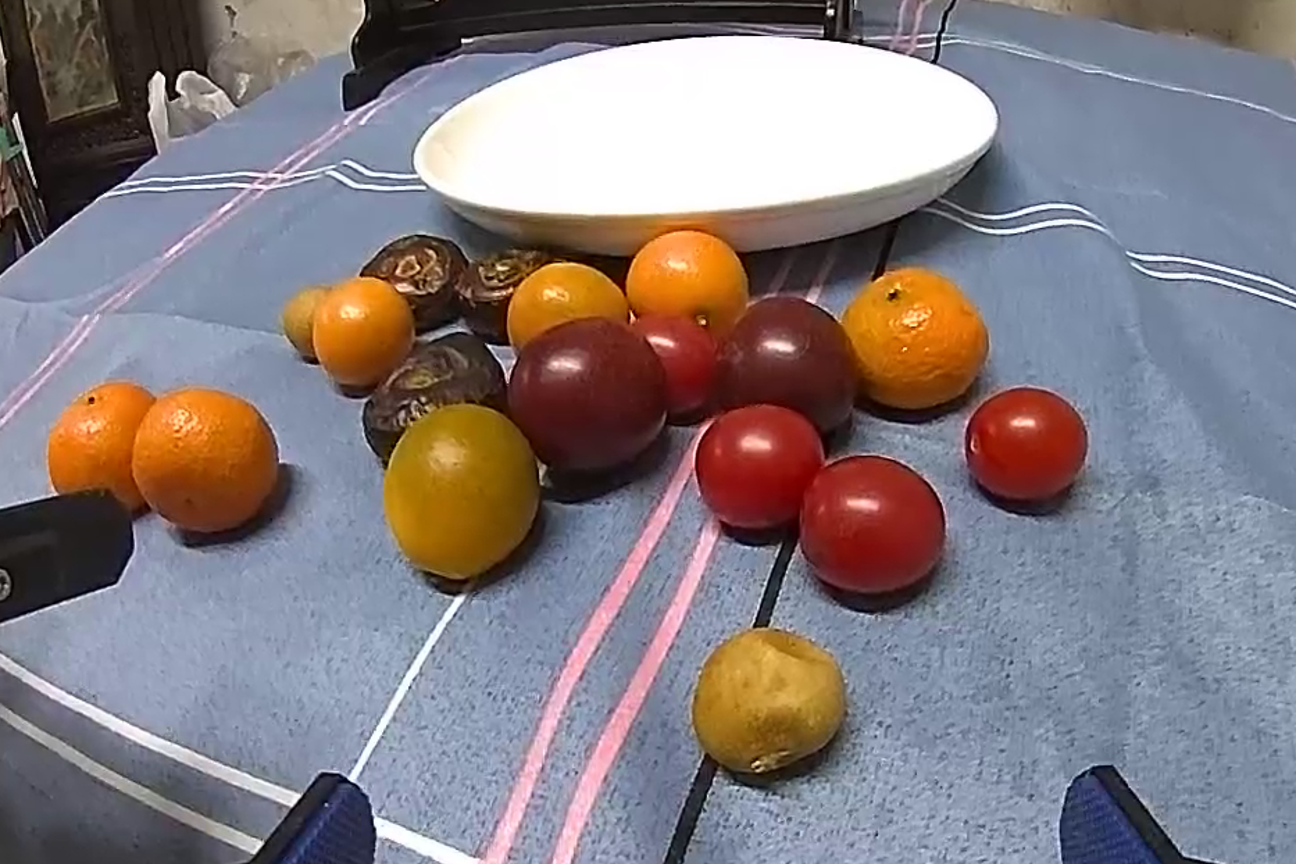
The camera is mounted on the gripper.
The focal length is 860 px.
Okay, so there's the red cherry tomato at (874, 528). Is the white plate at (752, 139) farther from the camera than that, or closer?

Farther

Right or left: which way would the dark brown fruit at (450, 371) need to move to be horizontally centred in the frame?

Right

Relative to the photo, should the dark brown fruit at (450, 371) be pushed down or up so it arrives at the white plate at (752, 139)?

Up

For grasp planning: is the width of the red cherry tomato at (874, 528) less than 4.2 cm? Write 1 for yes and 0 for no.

1

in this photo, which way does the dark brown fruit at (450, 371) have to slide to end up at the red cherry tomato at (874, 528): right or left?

Right

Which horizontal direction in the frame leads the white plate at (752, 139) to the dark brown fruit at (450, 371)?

Left

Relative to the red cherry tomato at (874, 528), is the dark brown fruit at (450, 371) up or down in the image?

Up

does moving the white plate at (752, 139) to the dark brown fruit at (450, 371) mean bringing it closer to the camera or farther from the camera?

Closer

